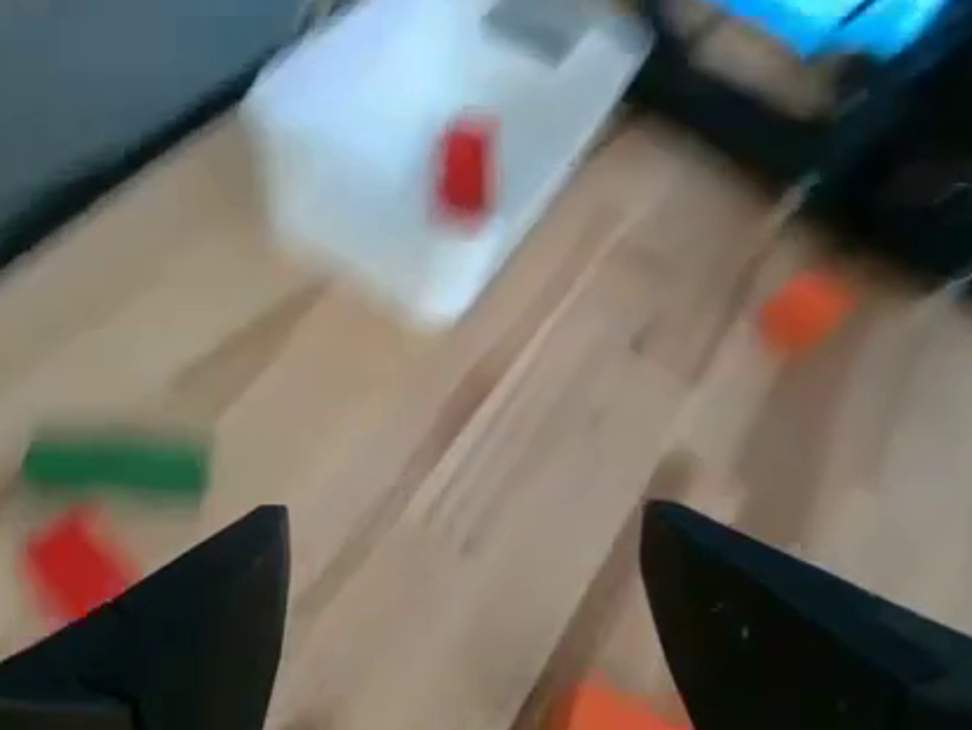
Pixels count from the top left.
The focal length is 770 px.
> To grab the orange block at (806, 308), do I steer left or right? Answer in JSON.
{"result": "right"}
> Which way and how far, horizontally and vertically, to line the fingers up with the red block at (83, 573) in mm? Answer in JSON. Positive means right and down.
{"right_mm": -131, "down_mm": 105}
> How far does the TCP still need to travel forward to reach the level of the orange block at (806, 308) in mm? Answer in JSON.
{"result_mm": 311}
